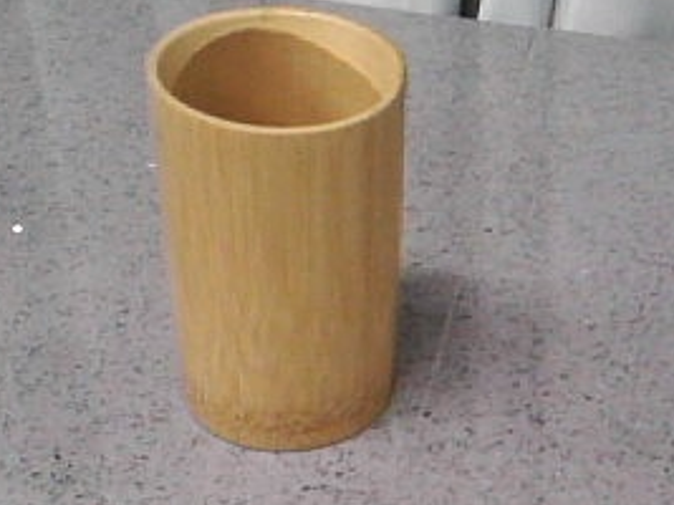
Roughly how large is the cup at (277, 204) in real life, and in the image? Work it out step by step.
Actual span ≈ 14.8 cm
Edges: (277, 8), (277, 448)
Span in the image = 448 - 8 = 440 px
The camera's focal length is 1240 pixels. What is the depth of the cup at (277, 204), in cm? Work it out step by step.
Distance = focal length × actual span / span in the image = 1240 × 14.8 / 440 = 41.7 cm
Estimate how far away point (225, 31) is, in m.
0.409
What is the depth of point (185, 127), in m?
0.357
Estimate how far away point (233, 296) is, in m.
0.391
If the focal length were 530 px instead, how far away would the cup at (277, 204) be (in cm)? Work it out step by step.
Distance = focal length × actual span / span in the image = 530 × 14.8 / 440 = 17.8 cm
